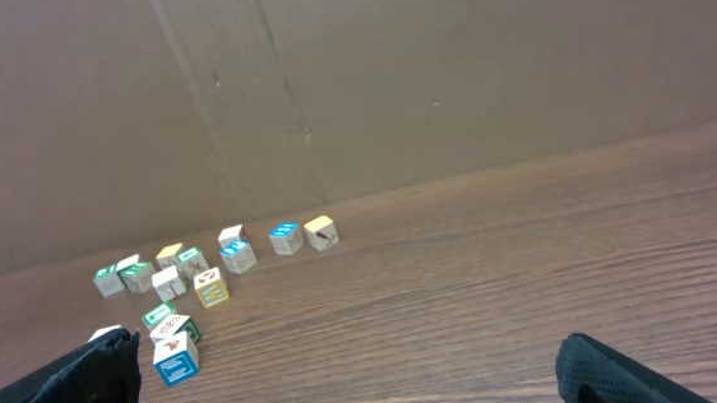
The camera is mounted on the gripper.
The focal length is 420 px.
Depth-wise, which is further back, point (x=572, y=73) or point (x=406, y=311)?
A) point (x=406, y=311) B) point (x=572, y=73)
B
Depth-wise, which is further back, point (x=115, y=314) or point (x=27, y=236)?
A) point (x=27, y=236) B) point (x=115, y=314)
A
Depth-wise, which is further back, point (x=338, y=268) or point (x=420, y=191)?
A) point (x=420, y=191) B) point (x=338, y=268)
A
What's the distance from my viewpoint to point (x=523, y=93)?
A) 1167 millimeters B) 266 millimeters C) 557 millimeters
C
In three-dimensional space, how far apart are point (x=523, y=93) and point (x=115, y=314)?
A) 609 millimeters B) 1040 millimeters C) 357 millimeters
A
